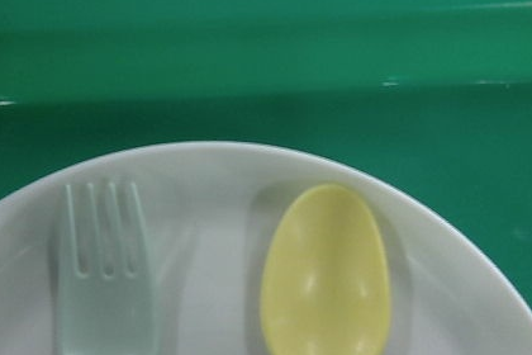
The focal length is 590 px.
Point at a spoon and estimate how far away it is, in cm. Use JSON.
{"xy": [326, 283], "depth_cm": 15.0}
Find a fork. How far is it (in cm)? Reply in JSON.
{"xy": [107, 330], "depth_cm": 14.9}
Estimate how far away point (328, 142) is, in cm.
16.5
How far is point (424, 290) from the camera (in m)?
0.158
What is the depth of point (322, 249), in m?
0.151
